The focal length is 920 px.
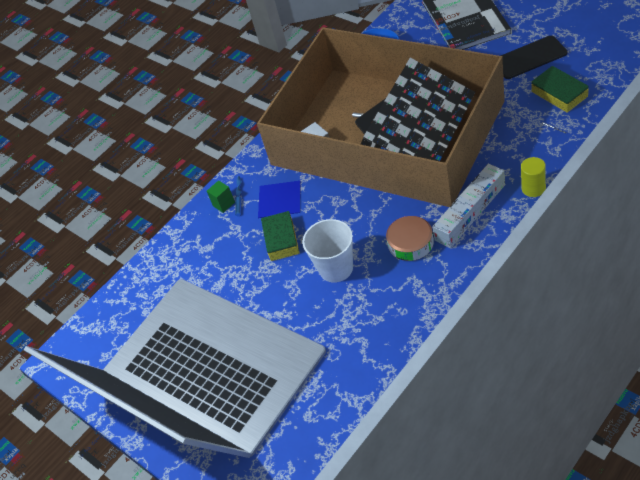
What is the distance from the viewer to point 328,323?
164.3 centimetres

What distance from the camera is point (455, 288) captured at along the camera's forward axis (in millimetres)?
1638

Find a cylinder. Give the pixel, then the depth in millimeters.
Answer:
[533, 177], 1689 millimeters

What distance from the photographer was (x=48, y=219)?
122.36 inches

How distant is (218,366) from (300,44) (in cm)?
204.8

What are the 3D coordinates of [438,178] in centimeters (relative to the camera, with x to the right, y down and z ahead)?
(21.8, -11.3, 170.3)

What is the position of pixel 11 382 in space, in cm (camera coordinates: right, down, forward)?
(-90.5, 41.8, 271.3)

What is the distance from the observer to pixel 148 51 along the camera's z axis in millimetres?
3580

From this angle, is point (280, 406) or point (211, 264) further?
point (211, 264)

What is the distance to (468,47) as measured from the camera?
2026 millimetres

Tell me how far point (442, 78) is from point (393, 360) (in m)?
0.612

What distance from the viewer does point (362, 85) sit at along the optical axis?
201.2 cm

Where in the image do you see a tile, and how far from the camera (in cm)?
(279,198), 185.1 cm

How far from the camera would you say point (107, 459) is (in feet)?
8.170

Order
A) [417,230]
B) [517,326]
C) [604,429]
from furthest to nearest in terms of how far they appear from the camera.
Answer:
[604,429] → [417,230] → [517,326]

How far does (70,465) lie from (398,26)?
56.85 inches

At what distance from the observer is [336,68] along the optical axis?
2052 mm

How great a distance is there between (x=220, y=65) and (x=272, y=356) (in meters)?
2.043

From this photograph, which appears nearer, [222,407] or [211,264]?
[222,407]
